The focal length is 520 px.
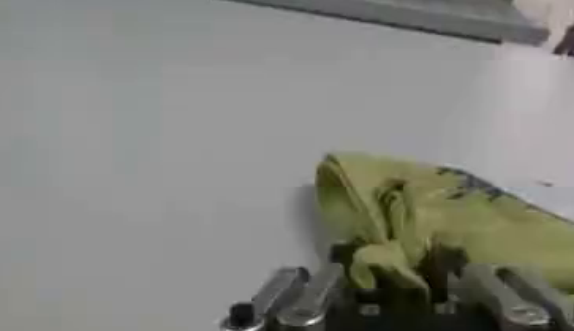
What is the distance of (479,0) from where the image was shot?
116.0 centimetres

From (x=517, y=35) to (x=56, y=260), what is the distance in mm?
1002

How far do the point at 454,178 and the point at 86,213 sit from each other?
0.168 meters

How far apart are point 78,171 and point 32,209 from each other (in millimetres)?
33

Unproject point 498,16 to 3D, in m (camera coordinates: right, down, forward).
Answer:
(0.445, -0.312, 1.029)

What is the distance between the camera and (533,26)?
39.18 inches

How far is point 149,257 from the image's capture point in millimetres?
220

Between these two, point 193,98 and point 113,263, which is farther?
point 193,98

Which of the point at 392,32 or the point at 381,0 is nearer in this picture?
the point at 392,32

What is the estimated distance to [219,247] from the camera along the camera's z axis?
0.228 m

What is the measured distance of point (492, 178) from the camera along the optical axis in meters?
0.299

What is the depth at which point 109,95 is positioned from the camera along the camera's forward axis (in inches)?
13.59

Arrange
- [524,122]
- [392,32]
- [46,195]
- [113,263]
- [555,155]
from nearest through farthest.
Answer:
1. [113,263]
2. [46,195]
3. [555,155]
4. [524,122]
5. [392,32]

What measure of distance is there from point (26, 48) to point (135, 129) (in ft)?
0.491

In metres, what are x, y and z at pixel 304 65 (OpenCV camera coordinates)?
(0.016, -0.084, 0.440)

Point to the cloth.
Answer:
[389, 260]

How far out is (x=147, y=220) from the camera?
0.240 metres

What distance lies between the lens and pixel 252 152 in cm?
30.1
